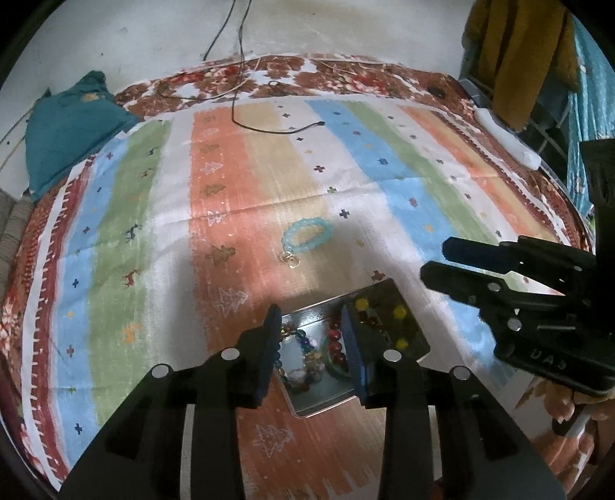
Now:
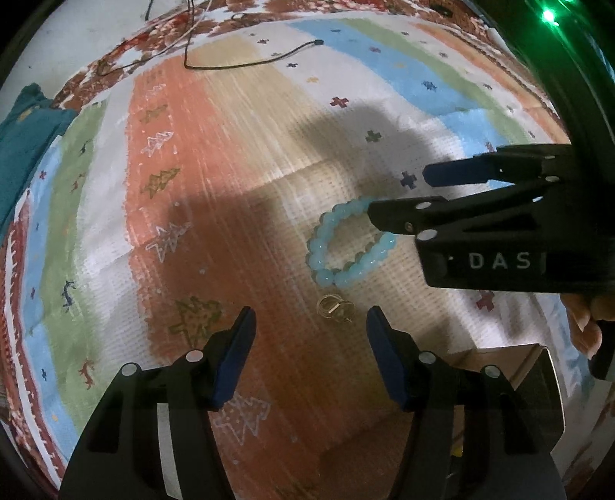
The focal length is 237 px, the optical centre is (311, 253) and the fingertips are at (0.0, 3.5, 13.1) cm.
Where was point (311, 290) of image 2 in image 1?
[281, 252]
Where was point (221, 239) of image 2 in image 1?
[243, 223]
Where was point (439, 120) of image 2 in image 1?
[376, 183]
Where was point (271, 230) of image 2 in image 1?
[268, 224]
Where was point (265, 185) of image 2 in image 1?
[269, 204]
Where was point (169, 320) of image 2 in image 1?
[205, 252]
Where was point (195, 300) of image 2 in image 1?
[223, 247]
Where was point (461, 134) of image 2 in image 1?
[388, 192]
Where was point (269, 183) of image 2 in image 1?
[271, 204]
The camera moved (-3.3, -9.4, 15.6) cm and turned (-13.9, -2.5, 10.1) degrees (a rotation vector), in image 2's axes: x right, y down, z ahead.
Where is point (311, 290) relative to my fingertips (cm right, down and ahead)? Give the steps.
Match in image 1: (281, 252)
Lens distortion: small
Corrected for the turn = (281, 252) rotated by (13.9, 2.5, -10.1) degrees = (286, 198)
Parallax in y = 198 - 290 = -92 px
Pixels from centre = 198 - 253 = -55 px
Depth = (focal length * move down - pixels from centre * move ahead) / parallax = (237 * (-9.4) - (-55) * 15.6) / (-92) = (-2227.8 - (-858)) / (-92) = -1369.8 / (-92) = 14.9 cm
Right of the camera = (x - centre x) * depth / focal length = (311 - 311) * 14.9 / 237 = 0.0 cm
Down from the camera = (y - centre y) * depth / focal length = (290 - 253) * 14.9 / 237 = 2.3 cm
Offset = (right, down, depth) - fingertips = (0.0, 2.3, 14.9) - (0.0, 3.5, 13.1) = (0.0, -1.2, 1.8) cm
Between the fingers? no
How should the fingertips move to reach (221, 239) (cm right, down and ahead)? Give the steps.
Match in image 1: (243, 223)
Lens distortion: small
Corrected for the turn = (243, 223) rotated by (13.9, 2.5, -10.1) degrees = (241, 175)
Parallax in y = 175 - 239 = -64 px
Pixels from centre = 175 - 253 = -78 px
Depth = (focal length * move down - pixels from centre * move ahead) / parallax = (237 * (-9.4) - (-78) * 15.6) / (-64) = (-2227.8 - (-1216.8)) / (-64) = -1011 / (-64) = 15.8 cm
Right of the camera: about -6.4 cm
Down from the camera: about -1.0 cm
Offset = (right, down, depth) - fingertips = (-6.4, -1.0, 15.8) - (0.0, 3.5, 13.1) = (-6.4, -4.5, 2.7) cm
Between the fingers? no
